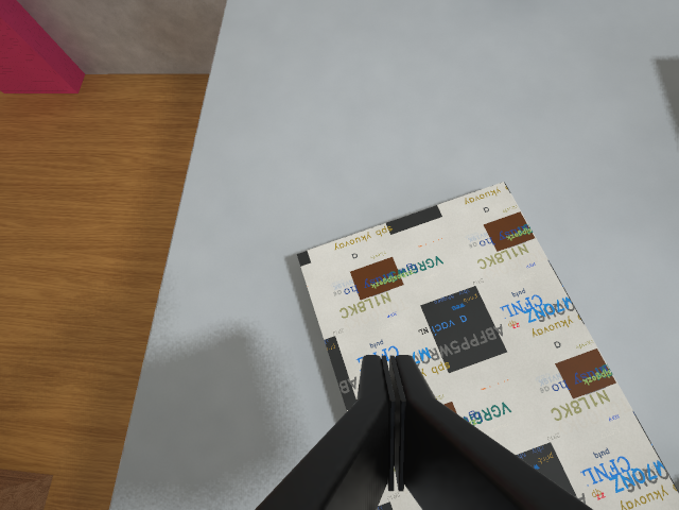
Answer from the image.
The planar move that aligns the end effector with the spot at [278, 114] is 5.8cm left and 10.0cm up.
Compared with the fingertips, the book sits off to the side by 5.8cm right.
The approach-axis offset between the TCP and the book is 8.5cm.
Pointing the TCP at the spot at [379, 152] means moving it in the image up.
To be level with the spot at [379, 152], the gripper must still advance 16.1cm.
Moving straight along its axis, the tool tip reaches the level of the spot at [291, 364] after 9.9cm.
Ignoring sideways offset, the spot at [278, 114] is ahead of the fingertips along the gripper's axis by 18.2cm.
